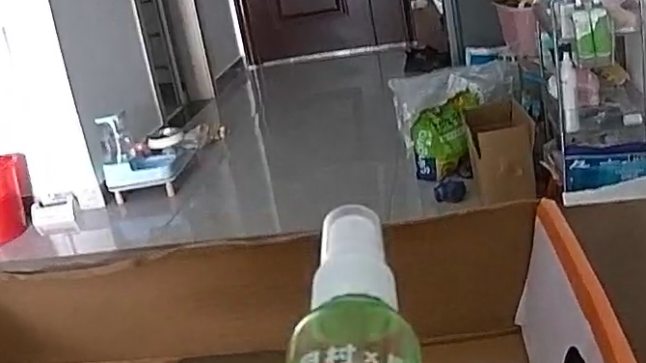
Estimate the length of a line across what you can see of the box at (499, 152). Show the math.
Actual size ≈ 19.7 cm
Endpoints: (470, 157), (533, 148)
Size in the image = √((533 − 470)² + (157 − 148)²) = 64 px
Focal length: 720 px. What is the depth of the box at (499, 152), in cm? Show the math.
Distance = focal length × actual size ÷ size in the image = 720 × 19.7 ÷ 64 = 221.6 cm
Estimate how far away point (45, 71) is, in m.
2.599
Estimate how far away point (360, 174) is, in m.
2.762
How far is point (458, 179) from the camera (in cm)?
244.4
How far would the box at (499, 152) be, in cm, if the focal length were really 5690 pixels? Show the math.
Distance = focal length × actual size ÷ size in the image = 5690 × 19.7 ÷ 64 = 1751.5 cm
